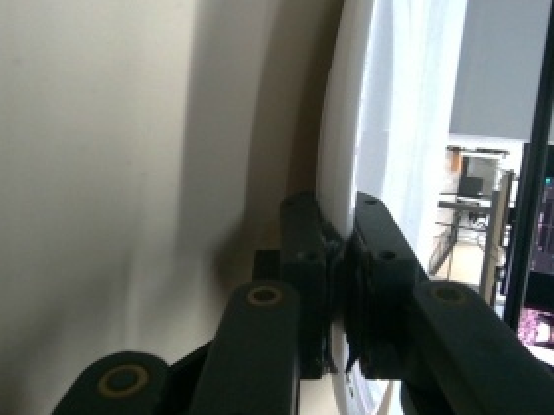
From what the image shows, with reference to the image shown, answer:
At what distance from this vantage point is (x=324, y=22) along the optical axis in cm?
14.4

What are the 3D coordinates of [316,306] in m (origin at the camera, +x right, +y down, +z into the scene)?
(0.007, 0.018, 0.078)

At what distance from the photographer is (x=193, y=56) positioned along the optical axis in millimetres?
90

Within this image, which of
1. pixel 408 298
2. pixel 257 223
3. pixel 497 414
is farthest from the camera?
pixel 257 223

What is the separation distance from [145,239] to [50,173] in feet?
0.078

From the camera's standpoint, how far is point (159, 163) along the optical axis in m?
0.085

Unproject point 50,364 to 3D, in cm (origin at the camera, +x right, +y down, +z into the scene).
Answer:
(-3.6, 2.5, 7.0)

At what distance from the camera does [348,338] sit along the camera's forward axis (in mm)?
90

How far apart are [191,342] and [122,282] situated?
0.033 metres

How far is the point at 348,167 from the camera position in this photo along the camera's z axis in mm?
94

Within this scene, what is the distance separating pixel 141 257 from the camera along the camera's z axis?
3.32 inches

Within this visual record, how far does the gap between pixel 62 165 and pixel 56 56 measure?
16mm

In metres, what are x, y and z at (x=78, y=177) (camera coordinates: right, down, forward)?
(-0.031, -0.005, 0.069)

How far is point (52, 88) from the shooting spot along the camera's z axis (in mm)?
64

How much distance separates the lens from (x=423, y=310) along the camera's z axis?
6.6cm

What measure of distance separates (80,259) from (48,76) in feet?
0.095

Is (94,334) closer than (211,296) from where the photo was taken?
Yes

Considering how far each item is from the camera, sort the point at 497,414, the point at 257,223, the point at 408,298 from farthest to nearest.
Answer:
the point at 257,223 > the point at 408,298 > the point at 497,414

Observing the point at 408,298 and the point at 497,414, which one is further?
the point at 408,298

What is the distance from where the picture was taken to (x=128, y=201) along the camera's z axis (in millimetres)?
79

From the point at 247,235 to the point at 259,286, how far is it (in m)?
0.027

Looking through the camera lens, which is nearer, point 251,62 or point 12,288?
point 12,288

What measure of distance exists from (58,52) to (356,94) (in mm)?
57
